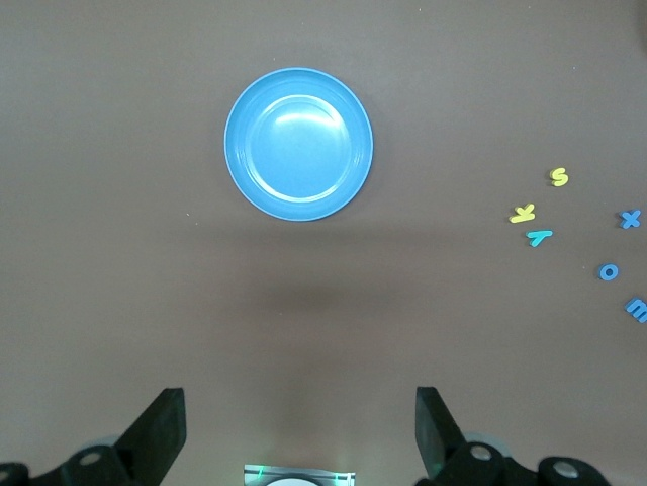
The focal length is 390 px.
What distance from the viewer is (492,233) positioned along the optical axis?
564 mm

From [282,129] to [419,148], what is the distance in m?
0.188

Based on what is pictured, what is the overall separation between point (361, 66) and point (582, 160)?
330 millimetres

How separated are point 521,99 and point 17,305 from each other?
806 millimetres

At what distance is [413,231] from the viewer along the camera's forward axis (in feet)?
1.858

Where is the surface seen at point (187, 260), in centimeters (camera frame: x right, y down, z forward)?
(-20.9, 2.0, 58.7)

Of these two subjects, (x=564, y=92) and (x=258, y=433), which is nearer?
(x=564, y=92)

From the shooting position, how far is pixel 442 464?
11.4 centimetres

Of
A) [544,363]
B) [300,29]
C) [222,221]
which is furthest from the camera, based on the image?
[544,363]

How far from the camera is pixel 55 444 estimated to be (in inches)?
26.71

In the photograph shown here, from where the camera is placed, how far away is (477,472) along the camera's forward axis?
96mm

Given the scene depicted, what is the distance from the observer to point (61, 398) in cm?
65.4

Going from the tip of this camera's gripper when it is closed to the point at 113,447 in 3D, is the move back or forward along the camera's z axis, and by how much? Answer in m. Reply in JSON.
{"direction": "back", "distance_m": 0.052}

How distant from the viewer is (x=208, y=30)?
0.508m

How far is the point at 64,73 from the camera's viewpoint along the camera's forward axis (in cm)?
52.6

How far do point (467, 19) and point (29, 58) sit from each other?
58.0 cm

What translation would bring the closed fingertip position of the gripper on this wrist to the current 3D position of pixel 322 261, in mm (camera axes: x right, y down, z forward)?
(5, -41, 417)

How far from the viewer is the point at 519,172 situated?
54.1cm

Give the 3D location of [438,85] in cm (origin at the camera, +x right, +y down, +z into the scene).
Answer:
(14.8, -21.4, 51.6)

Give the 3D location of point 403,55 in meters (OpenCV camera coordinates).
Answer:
(0.101, -0.251, 0.508)

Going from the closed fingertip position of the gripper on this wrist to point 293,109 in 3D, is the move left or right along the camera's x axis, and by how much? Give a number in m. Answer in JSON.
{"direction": "left", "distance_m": 0.034}

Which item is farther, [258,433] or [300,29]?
[258,433]

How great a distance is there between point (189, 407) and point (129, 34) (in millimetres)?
565

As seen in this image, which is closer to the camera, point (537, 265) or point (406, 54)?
point (406, 54)

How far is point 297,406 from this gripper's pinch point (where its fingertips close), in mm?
521

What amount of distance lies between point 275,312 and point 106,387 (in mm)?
319

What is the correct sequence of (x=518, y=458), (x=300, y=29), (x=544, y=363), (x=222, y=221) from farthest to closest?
(x=518, y=458), (x=544, y=363), (x=222, y=221), (x=300, y=29)
